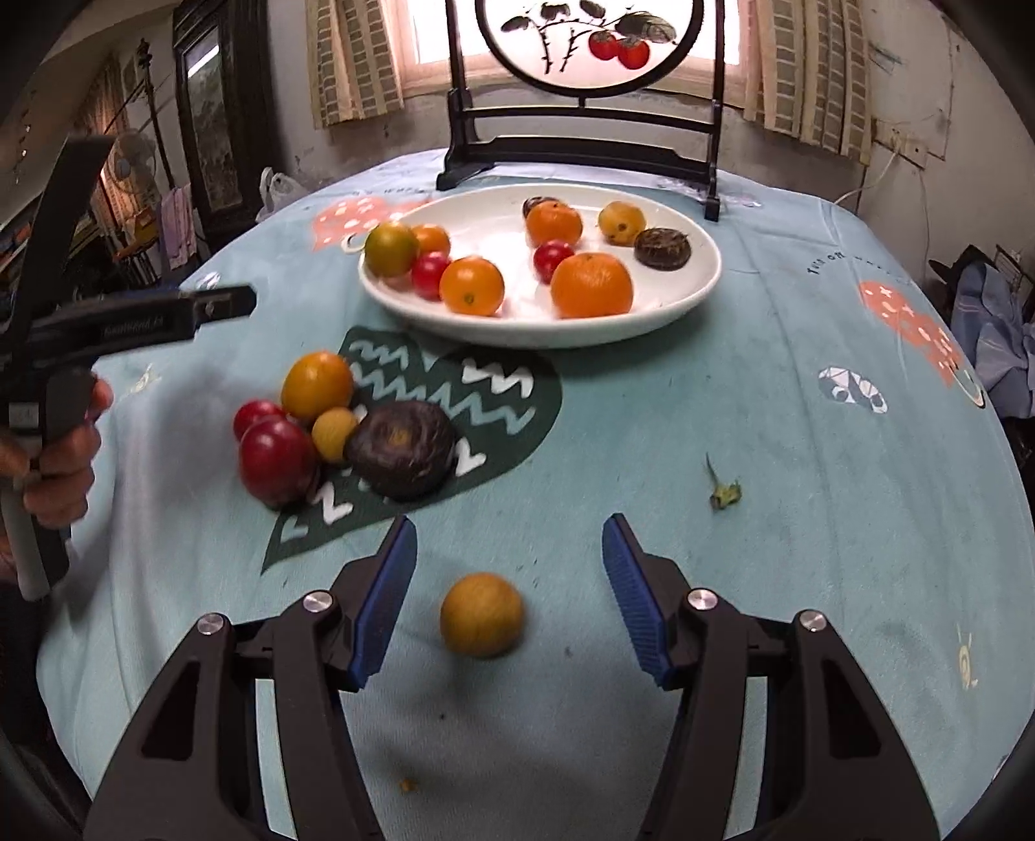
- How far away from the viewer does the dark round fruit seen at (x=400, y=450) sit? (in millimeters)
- The depth is 156 millimeters.
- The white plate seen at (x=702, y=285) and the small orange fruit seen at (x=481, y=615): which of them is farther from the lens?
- That would be the white plate.
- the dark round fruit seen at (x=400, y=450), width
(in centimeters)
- Roughly 4.5 centimeters.
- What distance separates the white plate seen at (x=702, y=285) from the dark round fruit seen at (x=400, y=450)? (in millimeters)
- That's roughly 193 millimeters.
